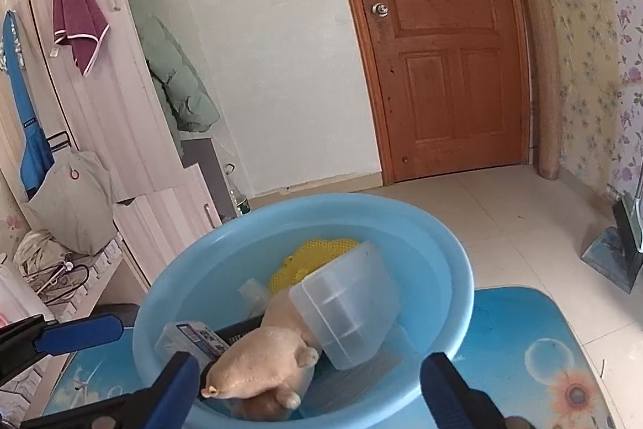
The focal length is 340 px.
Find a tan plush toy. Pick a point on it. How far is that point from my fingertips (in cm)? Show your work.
Where the fingertips would meet: pixel (312, 356), depth ≈ 12.9 cm
Tan plush toy: pixel (266, 370), depth ≈ 15.9 cm
Ahead = object depth − fingertip depth = 15.9 − 12.9 = 3.0 cm
Right of the fingertips ≈ -2.2 cm
Down from the fingertips ≈ 1.5 cm
Straight-line distance = √(ahead² + right² + down²) = √(3.0² + (-2.2)² + 1.5²) = 4.0 cm
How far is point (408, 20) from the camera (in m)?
1.17
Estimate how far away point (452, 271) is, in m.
0.21
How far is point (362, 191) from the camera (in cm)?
165.5
